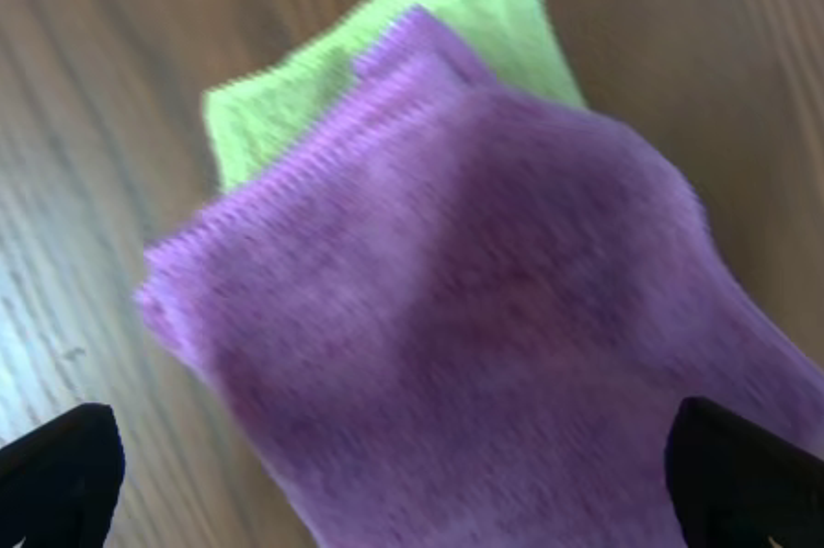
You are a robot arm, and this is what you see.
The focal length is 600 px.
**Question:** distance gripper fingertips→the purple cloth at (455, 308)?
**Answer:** 0.068 metres from the fingertips.

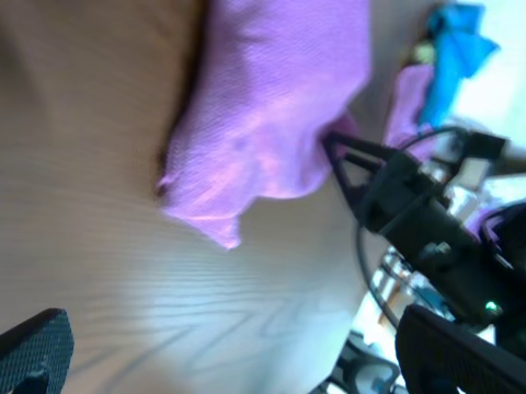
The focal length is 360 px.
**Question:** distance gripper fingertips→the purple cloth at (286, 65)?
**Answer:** 0.165 metres from the fingertips.

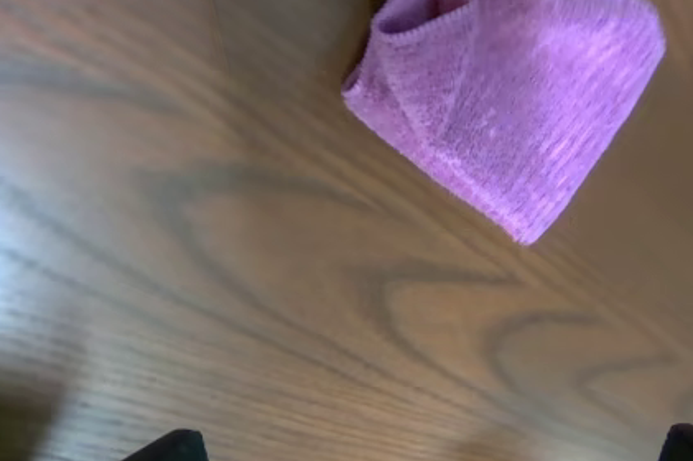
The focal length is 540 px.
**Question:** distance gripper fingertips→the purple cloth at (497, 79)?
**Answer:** 0.213 metres from the fingertips.

